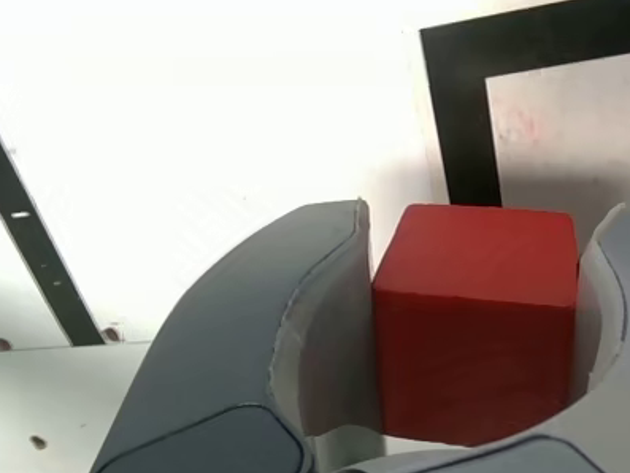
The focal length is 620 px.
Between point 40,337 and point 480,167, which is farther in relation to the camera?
point 40,337

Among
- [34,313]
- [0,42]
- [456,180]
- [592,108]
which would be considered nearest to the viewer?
[592,108]

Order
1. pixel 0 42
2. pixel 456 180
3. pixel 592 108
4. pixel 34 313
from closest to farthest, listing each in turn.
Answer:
pixel 592 108 < pixel 456 180 < pixel 0 42 < pixel 34 313

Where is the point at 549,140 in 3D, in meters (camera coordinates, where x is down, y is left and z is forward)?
(-0.031, -0.076, 0.196)

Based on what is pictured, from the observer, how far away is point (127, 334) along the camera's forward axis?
0.288m

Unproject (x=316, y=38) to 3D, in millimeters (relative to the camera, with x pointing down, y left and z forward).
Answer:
(-63, -1, 203)

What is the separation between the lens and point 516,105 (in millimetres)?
194

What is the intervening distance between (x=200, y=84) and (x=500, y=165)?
0.107m

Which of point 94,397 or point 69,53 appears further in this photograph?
point 94,397

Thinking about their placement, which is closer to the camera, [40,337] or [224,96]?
[224,96]

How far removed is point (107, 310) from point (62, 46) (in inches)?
4.48

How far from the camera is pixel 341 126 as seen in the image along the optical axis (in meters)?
0.214

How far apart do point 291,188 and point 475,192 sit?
0.219ft

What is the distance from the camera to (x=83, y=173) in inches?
9.95

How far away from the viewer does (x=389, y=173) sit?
0.217 meters

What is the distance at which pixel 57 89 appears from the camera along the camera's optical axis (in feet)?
0.782

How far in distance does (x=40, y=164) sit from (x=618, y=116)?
214 millimetres

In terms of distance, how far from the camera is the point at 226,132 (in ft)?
0.746

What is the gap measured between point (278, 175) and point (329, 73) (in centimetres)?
4.3

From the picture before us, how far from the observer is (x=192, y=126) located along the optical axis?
230 millimetres

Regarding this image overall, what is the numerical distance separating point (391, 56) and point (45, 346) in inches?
8.55

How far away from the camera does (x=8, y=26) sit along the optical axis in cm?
23.2

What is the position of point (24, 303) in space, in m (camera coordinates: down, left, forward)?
(0.031, 0.133, 0.296)
